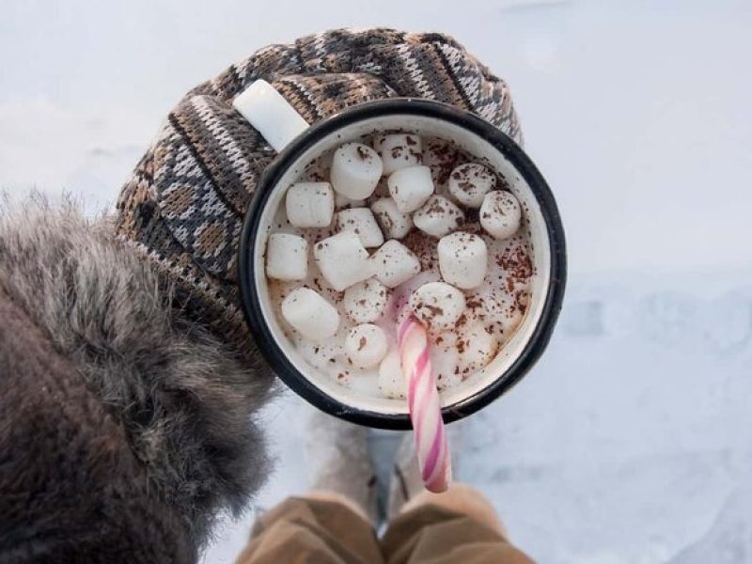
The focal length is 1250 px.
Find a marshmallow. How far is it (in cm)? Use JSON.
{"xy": [342, 259], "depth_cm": 33.9}
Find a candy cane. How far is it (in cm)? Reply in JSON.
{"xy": [424, 406], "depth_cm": 32.2}
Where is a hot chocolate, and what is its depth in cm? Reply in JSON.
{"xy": [399, 259], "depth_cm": 34.4}
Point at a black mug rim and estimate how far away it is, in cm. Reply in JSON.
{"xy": [427, 112], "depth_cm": 32.8}
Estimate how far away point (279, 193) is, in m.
0.33
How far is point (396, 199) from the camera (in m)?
0.34
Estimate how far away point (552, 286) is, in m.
0.33
